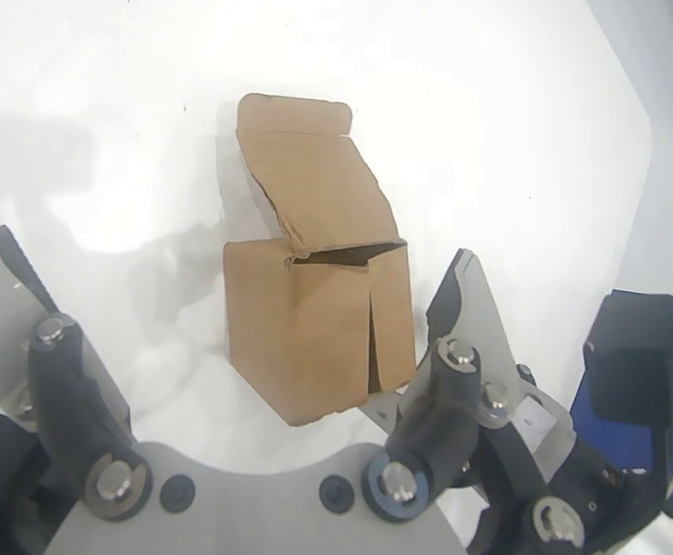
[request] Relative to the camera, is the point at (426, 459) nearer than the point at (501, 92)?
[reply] Yes.
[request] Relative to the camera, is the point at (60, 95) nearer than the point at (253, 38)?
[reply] Yes.
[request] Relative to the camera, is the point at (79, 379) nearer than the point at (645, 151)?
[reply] Yes.
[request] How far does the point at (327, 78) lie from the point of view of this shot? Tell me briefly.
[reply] The point at (327, 78) is at a depth of 25.9 centimetres.
